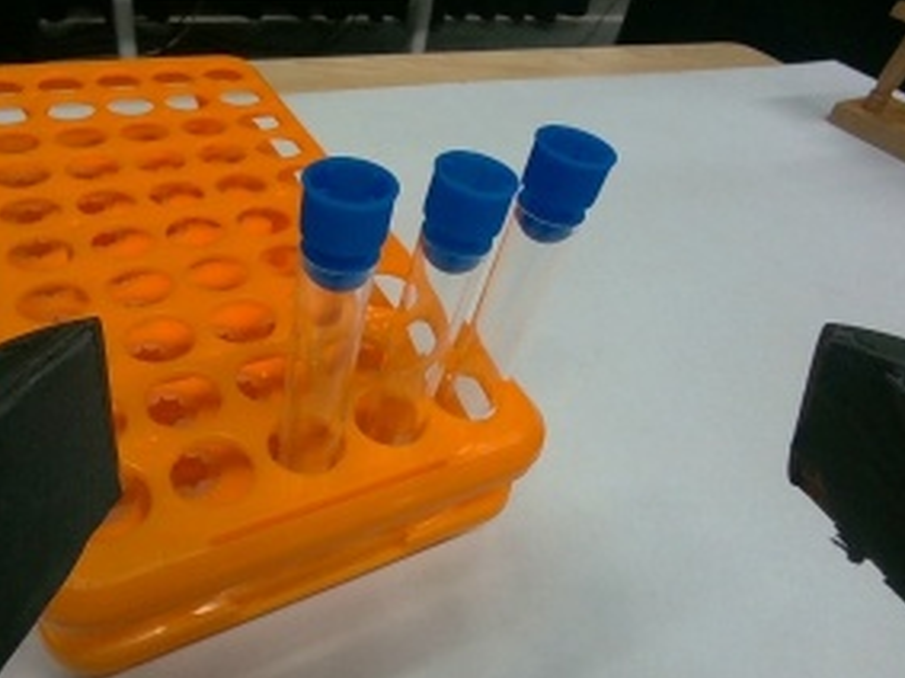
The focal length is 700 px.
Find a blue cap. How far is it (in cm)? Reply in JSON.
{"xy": [350, 187], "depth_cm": 11.8}
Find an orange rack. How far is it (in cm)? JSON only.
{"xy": [129, 161], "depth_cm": 24.4}
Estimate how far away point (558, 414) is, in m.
0.249
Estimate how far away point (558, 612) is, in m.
0.192
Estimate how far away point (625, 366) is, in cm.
27.4
